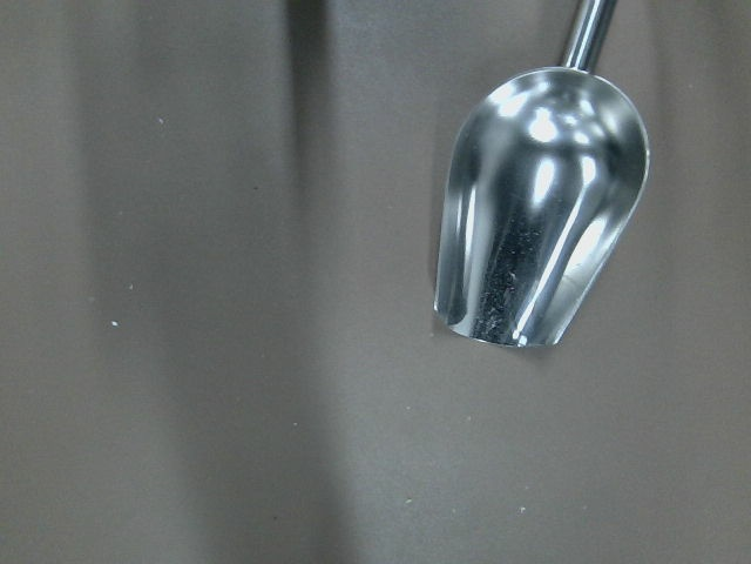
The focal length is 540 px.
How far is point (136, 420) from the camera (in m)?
0.316
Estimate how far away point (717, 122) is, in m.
0.305
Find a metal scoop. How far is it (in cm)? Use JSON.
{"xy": [552, 161], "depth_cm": 28.1}
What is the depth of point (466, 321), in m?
0.303
